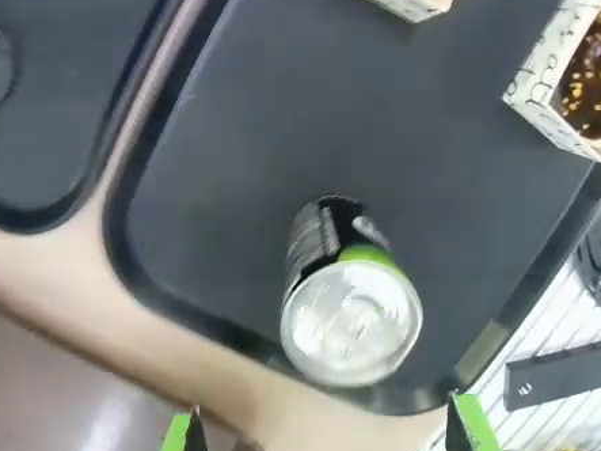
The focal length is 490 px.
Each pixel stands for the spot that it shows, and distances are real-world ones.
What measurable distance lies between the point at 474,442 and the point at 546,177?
0.226 meters

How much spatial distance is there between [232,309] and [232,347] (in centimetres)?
2.5

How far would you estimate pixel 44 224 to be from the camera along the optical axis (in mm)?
276

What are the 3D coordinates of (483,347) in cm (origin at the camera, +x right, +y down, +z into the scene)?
(12.5, 8.1, 31.3)

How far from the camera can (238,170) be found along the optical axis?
0.276m

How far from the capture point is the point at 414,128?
0.271 m

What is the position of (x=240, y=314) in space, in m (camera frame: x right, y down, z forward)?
(-0.038, 0.055, 0.303)

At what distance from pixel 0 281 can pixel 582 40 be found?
1.272 ft

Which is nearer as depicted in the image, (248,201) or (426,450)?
(248,201)

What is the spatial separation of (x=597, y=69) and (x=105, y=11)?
264 mm

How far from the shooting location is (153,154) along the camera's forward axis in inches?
10.66

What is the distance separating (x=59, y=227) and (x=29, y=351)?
4.05 inches

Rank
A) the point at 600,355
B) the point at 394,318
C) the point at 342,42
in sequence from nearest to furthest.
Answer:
1. the point at 394,318
2. the point at 342,42
3. the point at 600,355

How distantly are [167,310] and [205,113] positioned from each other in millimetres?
123

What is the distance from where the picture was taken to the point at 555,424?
529 millimetres

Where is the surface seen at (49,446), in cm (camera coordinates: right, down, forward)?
(-20.7, 17.5, 33.6)

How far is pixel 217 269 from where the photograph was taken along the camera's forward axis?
0.963 feet

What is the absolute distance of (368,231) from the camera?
0.208 m

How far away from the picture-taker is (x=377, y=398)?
0.321 meters

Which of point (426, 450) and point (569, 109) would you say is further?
point (426, 450)

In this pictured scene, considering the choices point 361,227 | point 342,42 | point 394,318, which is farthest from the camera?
point 342,42

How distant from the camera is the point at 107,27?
0.812 feet
